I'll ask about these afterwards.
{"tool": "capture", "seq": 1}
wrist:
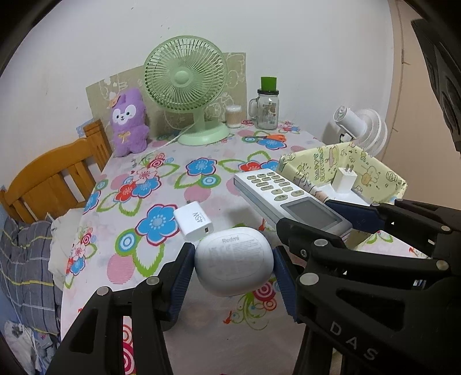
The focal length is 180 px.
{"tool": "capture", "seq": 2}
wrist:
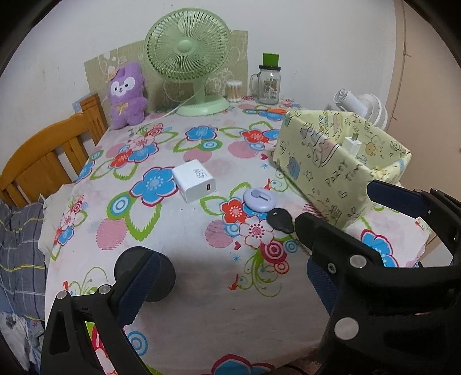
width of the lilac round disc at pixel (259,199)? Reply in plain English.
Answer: About 4.5 centimeters.
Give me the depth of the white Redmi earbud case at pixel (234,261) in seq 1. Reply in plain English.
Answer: About 10.5 centimeters.
